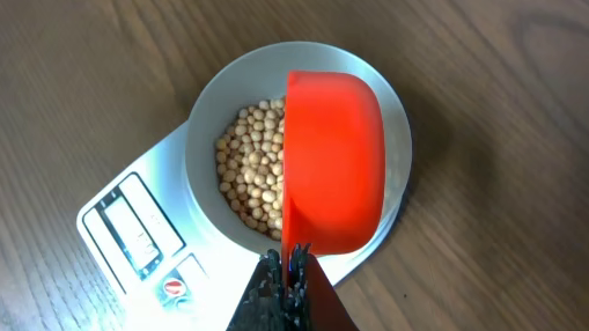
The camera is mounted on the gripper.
<question>Distance, point (48, 250) to point (21, 298)?
Options: 6.7 cm | 2.2 cm | 3.8 cm</question>
<answer>3.8 cm</answer>
<question>Could you work out the distance between point (37, 23) and point (85, 94)?
Options: 9.3 cm | 5.9 cm</question>
<answer>9.3 cm</answer>
<question>the depth at point (30, 126)?
Options: 16.7 cm | 100.1 cm | 30.4 cm | 55.2 cm</question>
<answer>30.4 cm</answer>
<question>What is the depth value of point (125, 328)?
Options: 89.7 cm | 39.6 cm | 59.6 cm | 26.3 cm</question>
<answer>26.3 cm</answer>
<question>For this image, is point (48, 250) less than 22 cm away from the camera?
Options: Yes | No</question>
<answer>No</answer>
